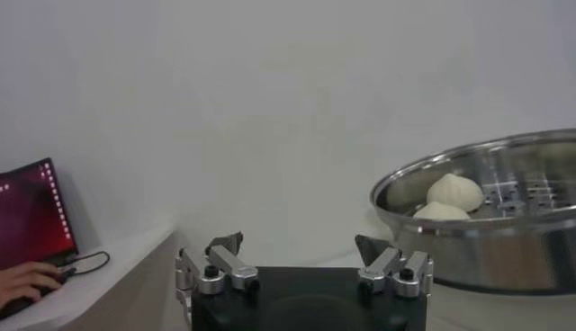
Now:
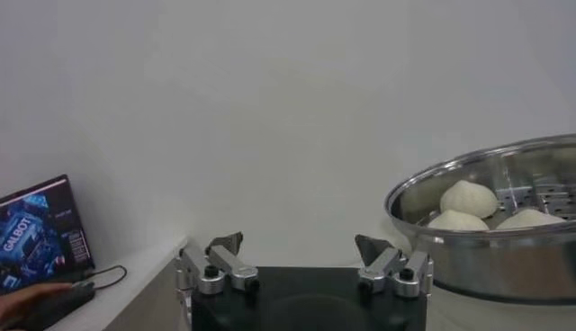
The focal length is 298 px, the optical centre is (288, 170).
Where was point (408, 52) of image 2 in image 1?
[401, 45]
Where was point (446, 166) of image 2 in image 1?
[434, 160]
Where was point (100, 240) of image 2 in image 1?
[84, 227]
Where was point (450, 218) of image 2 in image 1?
[435, 209]
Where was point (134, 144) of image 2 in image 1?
[121, 129]
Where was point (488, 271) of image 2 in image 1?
[469, 261]
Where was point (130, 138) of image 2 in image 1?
[118, 123]
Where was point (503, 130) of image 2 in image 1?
[493, 127]
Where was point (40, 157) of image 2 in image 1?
[24, 140]
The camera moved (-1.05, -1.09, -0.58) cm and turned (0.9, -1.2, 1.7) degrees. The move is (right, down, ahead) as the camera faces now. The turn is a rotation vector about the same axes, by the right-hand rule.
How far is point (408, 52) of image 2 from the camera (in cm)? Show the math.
Same point in image 1: (401, 45)
Lens distortion: small
With the camera's turn undone = (401, 45) rotated by (-0.9, 1.2, -1.7) degrees = (404, 46)
Disparity in y = 46 - 52 = -6 px, too small to triangulate
Depth ≈ 64.8 cm
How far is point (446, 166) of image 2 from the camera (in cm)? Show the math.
Same point in image 1: (434, 160)
Lens distortion: small
With the camera's turn undone = (434, 160) rotated by (-0.9, 1.2, -1.7) degrees = (441, 160)
Disparity in y = 160 - 166 = -6 px, too small to triangulate
Depth ≈ 49.8 cm
